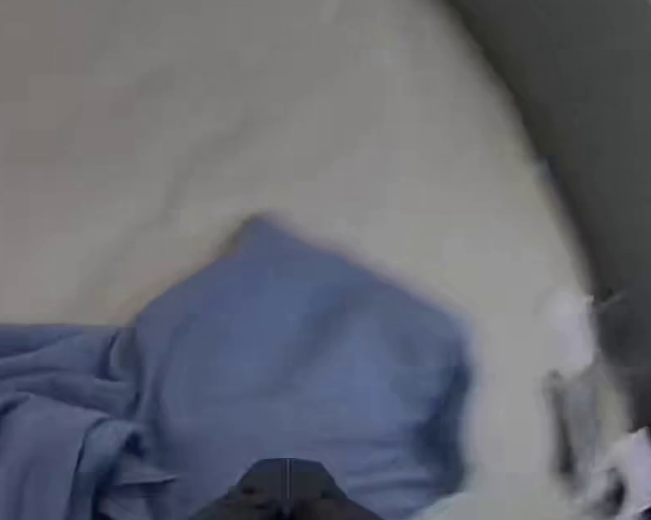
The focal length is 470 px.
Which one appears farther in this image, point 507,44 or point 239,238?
point 507,44

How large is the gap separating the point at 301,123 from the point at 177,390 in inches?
10.82

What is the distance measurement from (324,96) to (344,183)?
109 millimetres

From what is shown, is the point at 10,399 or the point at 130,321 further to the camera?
the point at 130,321

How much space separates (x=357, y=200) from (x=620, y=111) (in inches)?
34.84

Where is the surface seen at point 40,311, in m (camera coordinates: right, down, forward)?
(-0.116, 0.021, 0.168)

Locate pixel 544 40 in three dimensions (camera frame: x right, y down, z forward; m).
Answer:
(0.570, -0.562, 1.046)

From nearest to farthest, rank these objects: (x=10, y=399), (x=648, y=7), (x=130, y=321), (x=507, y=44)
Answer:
(x=10, y=399) < (x=130, y=321) < (x=648, y=7) < (x=507, y=44)

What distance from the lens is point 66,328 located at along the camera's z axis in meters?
0.17

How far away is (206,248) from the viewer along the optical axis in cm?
25.6

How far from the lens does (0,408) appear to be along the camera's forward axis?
13.9 centimetres

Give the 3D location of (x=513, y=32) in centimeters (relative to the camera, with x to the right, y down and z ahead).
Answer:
(50.7, -60.3, 110.1)

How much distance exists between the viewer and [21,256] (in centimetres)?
16.9

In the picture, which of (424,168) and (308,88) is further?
(424,168)

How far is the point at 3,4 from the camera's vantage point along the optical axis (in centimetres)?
20.1

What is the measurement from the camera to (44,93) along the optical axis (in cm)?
20.6

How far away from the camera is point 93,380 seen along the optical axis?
0.564 feet

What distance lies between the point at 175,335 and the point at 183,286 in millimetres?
29

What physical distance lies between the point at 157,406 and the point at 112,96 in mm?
175

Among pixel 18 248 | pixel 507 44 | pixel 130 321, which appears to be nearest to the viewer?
pixel 18 248

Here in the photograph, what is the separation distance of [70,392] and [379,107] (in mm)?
498

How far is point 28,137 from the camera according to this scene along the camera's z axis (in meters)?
0.19

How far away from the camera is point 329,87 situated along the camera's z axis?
0.48 metres
